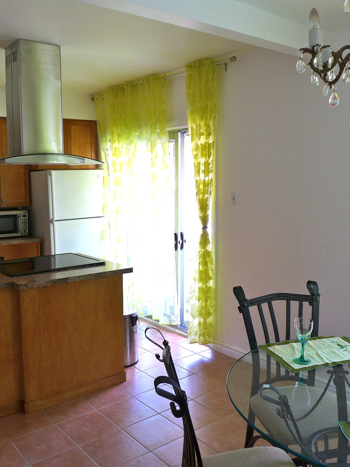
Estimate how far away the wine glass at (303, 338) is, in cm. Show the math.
Edges: (303, 317), (303, 364)
True size ≈ 21.0 cm
Apparent size = 364 - 317 = 47 px
Focal length ≈ 430 px
Depth = focal length × true size / apparent size = 430 × 21.0 / 47 = 192.1 cm
